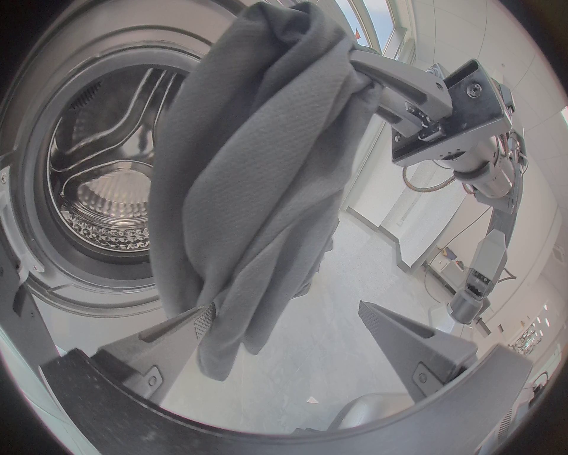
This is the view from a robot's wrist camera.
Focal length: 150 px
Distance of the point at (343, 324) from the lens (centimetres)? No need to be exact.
66 centimetres
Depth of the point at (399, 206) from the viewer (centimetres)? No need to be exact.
199 centimetres
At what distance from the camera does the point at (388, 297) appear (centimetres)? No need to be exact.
98 centimetres
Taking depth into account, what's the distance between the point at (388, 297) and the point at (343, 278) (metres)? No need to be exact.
0.45 metres
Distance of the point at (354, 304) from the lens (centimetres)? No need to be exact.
80 centimetres
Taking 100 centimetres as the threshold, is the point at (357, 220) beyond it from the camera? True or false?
true
